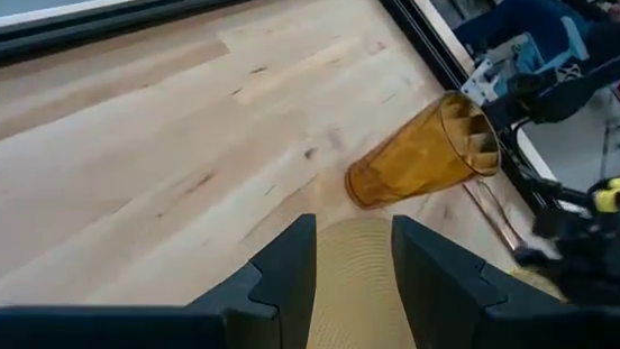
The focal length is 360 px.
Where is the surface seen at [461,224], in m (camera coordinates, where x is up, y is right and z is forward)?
(-0.076, 0.229, 0.545)

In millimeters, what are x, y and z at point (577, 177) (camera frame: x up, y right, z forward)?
(-27, 2141, 2830)

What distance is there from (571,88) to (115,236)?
25.25 inches

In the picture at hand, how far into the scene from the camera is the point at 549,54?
1904mm

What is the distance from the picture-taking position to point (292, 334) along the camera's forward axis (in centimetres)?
6.6

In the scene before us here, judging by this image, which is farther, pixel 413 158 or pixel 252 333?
pixel 413 158

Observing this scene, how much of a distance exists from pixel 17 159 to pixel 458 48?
76.0 cm

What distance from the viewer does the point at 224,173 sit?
364 millimetres

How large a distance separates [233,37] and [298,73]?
3.59 inches

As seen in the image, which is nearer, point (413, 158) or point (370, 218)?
point (413, 158)

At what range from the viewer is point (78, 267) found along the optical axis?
0.890ft

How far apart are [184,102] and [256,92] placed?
0.286ft

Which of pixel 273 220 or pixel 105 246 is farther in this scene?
pixel 273 220

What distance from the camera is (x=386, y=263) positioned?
436 mm

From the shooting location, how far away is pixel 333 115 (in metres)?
0.48

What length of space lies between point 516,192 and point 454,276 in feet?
2.31

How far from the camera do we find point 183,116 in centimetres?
36.3

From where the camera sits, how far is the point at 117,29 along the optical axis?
353mm

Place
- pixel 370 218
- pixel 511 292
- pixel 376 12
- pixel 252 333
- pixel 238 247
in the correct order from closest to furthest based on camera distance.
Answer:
1. pixel 252 333
2. pixel 511 292
3. pixel 238 247
4. pixel 370 218
5. pixel 376 12

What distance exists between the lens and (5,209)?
0.26 metres

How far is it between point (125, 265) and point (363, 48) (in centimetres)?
45.2

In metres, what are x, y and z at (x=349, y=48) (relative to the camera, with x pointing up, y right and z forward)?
(0.191, 0.061, 0.548)

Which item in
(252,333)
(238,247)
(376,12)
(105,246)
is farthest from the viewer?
(376,12)
